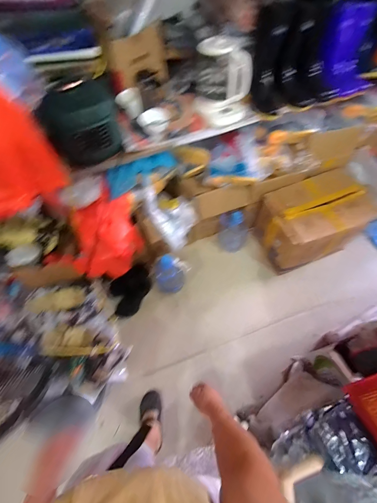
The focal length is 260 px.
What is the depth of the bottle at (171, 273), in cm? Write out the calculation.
Opposite edges: (169, 254), (169, 293)
True size ≈ 20.6 cm
Size in pixels = 293 - 254 = 39 px
Depth = focal length * true size / size in pixels = 260 * 20.6 / 39 = 137.3 cm
